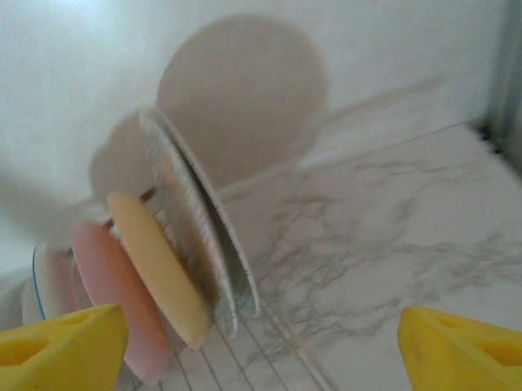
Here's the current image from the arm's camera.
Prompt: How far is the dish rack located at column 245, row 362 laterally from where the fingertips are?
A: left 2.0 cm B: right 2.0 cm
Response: A: left 2.0 cm

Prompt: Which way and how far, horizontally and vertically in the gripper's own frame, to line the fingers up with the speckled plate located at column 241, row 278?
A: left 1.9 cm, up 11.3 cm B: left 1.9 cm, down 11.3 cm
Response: B: left 1.9 cm, down 11.3 cm

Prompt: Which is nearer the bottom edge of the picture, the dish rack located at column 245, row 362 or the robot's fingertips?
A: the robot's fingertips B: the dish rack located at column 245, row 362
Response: B: the dish rack located at column 245, row 362

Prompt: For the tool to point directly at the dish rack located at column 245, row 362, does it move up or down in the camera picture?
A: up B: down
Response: B: down

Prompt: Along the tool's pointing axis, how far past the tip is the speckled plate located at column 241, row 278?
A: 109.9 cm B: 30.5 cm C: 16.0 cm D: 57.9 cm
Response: C: 16.0 cm

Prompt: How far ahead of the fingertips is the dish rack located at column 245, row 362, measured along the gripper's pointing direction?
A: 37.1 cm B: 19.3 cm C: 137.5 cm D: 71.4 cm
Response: B: 19.3 cm

